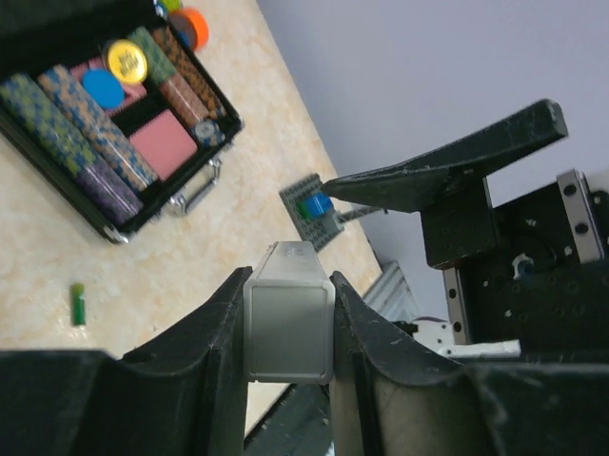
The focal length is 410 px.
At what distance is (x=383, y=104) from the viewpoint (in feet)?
2.83

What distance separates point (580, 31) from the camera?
2.183ft

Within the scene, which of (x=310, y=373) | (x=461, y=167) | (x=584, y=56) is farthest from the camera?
(x=584, y=56)

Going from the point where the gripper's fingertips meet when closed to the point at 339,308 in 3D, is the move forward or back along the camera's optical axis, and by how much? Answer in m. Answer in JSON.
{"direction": "back", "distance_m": 0.041}

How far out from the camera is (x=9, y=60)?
388mm

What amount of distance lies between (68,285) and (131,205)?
104mm

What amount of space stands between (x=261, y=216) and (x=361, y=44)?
438 millimetres

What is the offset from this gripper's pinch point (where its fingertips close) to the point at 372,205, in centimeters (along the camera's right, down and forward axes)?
(4.8, -3.3, 10.6)

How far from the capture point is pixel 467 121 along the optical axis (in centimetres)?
79.3

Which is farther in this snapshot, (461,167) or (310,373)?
(461,167)

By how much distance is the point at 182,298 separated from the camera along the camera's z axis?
51.1cm

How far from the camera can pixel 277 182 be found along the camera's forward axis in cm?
72.8

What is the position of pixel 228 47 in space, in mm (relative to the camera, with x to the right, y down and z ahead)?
(-137, -326, 732)

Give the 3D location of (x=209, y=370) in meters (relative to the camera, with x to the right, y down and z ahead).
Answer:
(-0.016, 0.024, 0.067)

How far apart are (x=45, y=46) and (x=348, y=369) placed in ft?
1.63

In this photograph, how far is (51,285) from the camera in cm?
39.9

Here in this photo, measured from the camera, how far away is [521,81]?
728 mm

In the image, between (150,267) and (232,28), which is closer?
(150,267)

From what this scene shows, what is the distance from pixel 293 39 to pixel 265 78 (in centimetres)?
18.5

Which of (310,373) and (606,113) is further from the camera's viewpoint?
(606,113)

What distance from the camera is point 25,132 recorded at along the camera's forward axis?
1.290 ft

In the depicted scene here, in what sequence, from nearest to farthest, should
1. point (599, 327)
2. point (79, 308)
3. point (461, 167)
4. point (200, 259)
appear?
1. point (599, 327)
2. point (461, 167)
3. point (79, 308)
4. point (200, 259)

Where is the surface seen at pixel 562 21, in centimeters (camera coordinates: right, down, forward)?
(41.5, -33.3, 67.2)

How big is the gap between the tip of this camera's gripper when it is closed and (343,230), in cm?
70.8

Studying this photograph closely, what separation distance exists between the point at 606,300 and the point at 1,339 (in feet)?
1.45

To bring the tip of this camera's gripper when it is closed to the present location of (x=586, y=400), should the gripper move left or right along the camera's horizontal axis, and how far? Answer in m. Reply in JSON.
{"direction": "right", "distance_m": 0.028}

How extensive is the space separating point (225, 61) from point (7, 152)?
412 millimetres
